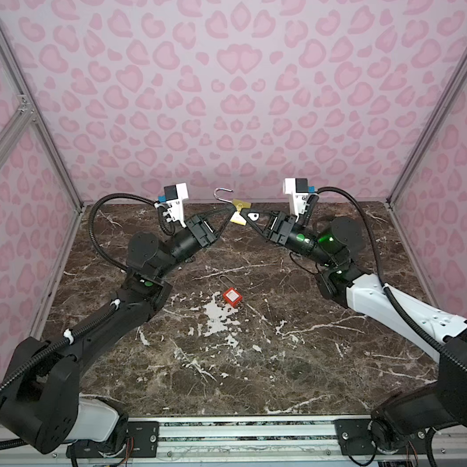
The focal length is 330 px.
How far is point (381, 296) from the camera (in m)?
0.55
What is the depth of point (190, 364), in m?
0.86
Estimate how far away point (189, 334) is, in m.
0.91
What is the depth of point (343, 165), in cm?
115.9
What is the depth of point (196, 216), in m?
0.63
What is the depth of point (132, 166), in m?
1.14
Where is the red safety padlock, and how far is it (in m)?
(231, 296), 0.960 m
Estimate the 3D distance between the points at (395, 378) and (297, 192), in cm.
56.2
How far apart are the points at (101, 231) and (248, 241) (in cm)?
51.2
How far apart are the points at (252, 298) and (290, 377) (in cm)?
23.5
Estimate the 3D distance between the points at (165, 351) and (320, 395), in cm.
40.7
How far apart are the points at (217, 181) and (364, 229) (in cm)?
54.0
